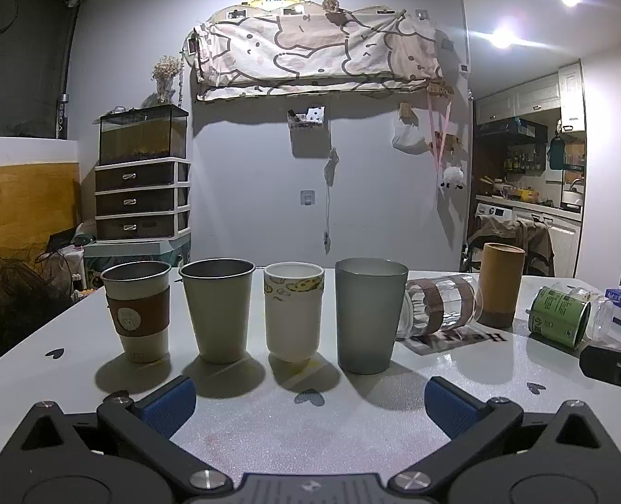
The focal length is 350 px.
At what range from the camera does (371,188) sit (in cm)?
129.5

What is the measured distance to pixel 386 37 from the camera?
3.760 feet

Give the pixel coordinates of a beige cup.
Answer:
(217, 309)

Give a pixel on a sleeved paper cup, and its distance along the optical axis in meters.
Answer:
(138, 311), 0.322 meters

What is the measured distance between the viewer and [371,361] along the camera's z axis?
336 millimetres

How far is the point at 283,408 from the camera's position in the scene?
281mm

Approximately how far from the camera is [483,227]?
1289 mm

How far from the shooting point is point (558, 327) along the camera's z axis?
1.232ft

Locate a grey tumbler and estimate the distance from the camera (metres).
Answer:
(368, 315), 0.324 metres

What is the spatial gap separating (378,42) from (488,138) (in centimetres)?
248.6

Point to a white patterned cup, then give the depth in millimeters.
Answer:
(293, 311), 338 millimeters

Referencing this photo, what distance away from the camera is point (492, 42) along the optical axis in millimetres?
1670

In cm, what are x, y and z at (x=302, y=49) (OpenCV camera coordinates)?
(-2.8, -77.3, 115.4)

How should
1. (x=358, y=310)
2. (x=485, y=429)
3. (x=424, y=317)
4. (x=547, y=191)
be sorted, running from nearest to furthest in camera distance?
(x=485, y=429) < (x=358, y=310) < (x=424, y=317) < (x=547, y=191)

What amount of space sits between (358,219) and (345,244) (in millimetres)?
110

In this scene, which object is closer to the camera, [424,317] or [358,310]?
[358,310]

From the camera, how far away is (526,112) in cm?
226.7

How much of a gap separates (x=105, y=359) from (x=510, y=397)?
17.71 inches

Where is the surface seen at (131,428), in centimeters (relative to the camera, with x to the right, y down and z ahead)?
(-4.6, 4.4, 7.2)

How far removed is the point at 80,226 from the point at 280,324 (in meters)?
1.212
